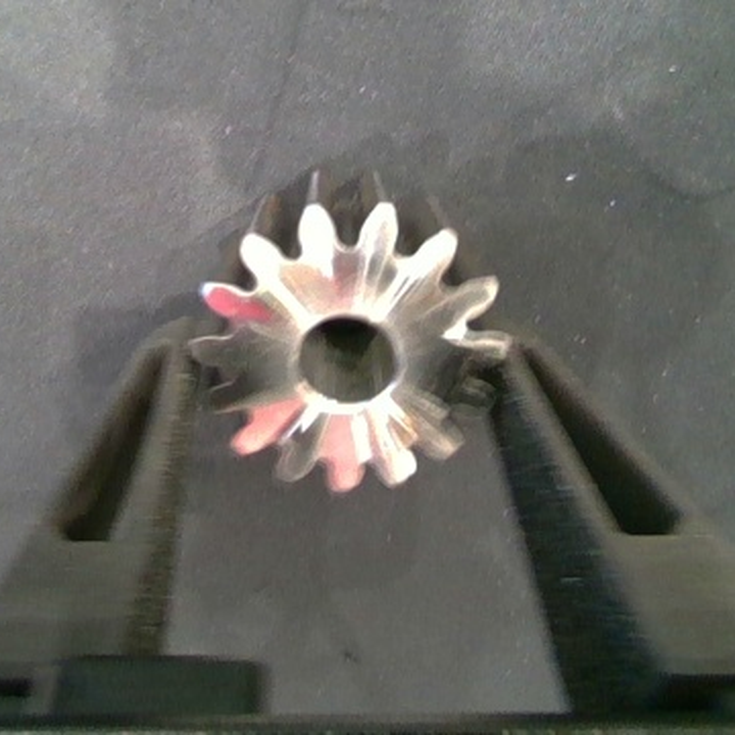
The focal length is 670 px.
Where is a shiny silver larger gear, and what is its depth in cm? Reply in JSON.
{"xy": [354, 299], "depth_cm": 9.7}
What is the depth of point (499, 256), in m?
0.125
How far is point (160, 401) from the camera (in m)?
0.101
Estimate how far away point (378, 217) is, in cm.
9.5
